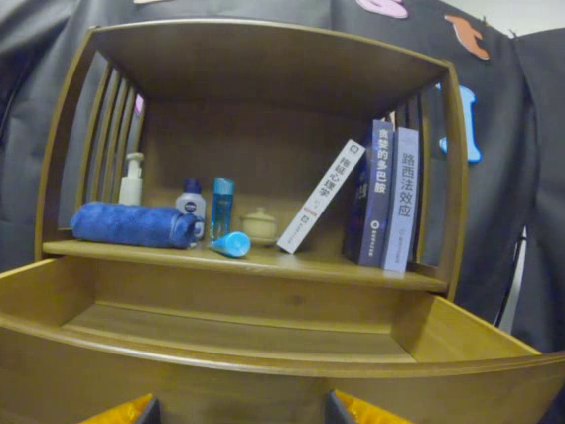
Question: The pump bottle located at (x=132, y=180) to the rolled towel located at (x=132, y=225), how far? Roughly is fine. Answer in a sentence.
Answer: Measured in 3D, the distance from the pump bottle located at (x=132, y=180) to the rolled towel located at (x=132, y=225) is 22 cm.

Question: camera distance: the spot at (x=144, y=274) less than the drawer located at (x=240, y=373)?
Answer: no

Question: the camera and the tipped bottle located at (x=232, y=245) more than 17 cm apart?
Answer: yes

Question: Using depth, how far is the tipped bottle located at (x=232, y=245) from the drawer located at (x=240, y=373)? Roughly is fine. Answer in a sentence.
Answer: Going straight from the tipped bottle located at (x=232, y=245) to the drawer located at (x=240, y=373) covers 26 cm.

